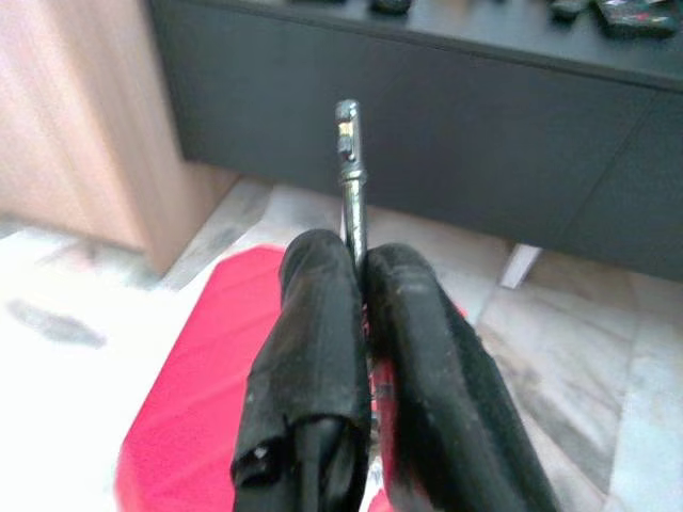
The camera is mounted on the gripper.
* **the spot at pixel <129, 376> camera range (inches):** 32
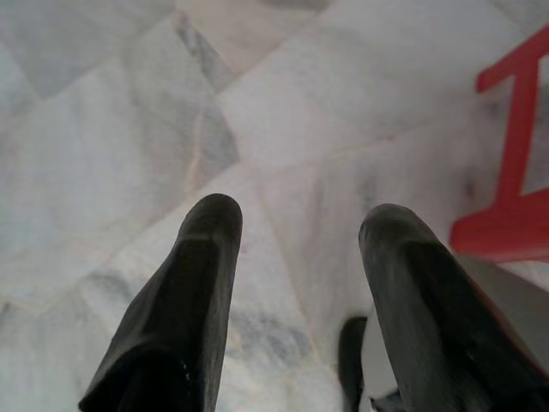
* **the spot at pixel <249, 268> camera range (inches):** 23
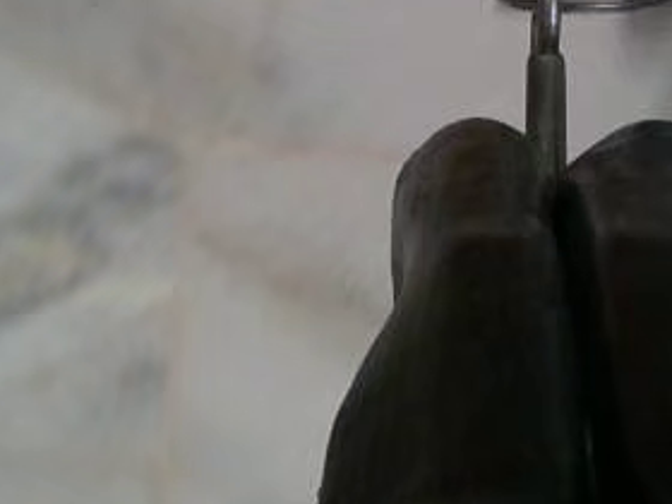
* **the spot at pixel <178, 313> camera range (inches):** 29
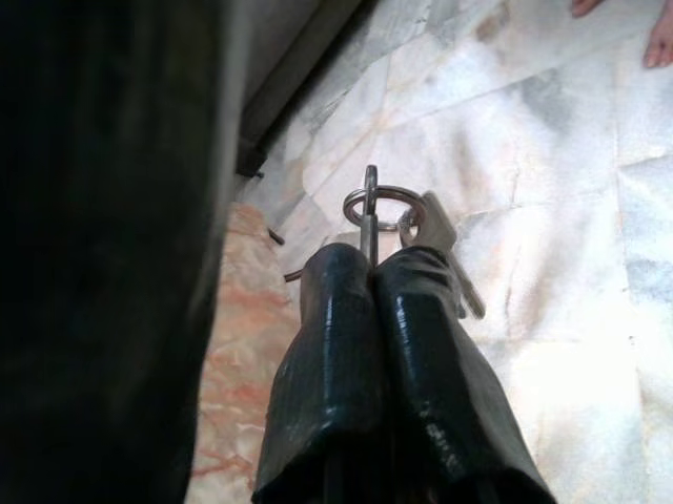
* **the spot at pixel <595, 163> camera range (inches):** 32
